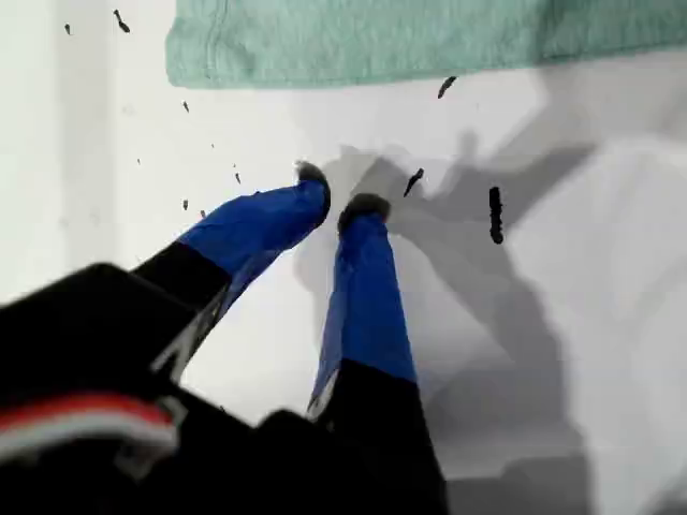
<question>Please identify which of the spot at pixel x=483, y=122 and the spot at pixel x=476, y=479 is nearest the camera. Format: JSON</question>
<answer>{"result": "spot at pixel x=483, y=122"}</answer>
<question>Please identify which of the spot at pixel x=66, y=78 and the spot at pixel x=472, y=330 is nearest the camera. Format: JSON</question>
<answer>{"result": "spot at pixel x=472, y=330"}</answer>
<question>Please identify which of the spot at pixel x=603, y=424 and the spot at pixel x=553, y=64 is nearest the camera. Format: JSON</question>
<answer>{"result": "spot at pixel x=553, y=64"}</answer>
